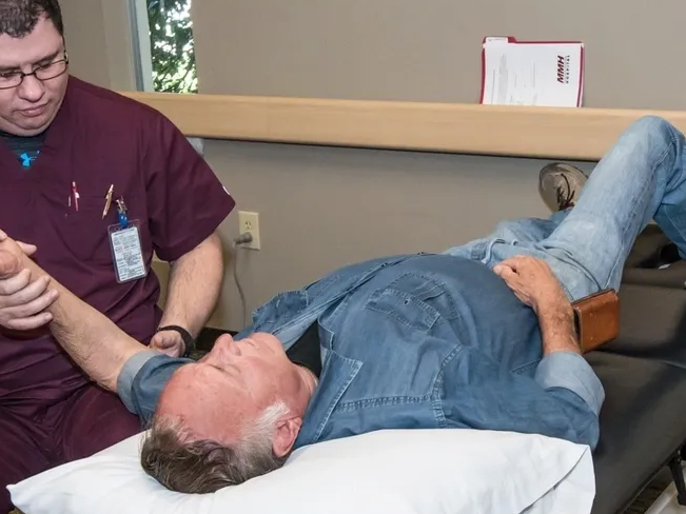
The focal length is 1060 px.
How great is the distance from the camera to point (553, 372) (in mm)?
1568

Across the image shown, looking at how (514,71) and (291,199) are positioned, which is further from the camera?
(291,199)

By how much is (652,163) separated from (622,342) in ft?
1.20

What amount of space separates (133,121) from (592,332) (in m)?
0.91

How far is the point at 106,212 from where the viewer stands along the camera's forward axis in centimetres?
190

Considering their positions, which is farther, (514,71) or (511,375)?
(514,71)

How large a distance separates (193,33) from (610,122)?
1.35m

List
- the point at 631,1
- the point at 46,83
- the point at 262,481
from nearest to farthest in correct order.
the point at 262,481 → the point at 46,83 → the point at 631,1

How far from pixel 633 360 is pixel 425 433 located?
0.64m

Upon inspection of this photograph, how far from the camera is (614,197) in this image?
6.68ft

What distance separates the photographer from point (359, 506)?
46.9 inches

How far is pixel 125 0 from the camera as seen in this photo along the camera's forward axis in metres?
3.36

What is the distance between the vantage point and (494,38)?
2662mm

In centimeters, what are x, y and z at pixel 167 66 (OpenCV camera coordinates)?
(-58, -62, 345)

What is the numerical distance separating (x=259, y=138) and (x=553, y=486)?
190cm

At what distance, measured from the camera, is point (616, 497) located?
4.62 ft

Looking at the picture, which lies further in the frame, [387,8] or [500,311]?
[387,8]

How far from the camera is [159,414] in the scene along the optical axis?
144 cm

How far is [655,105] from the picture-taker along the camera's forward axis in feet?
8.24

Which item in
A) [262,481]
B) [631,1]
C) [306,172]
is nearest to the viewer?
[262,481]

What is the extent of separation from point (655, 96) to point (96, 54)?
182 centimetres

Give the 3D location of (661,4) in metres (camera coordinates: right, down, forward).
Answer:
(0.73, -0.58, 2.44)

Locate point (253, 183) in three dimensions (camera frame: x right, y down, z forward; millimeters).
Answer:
(-272, -222, 3205)
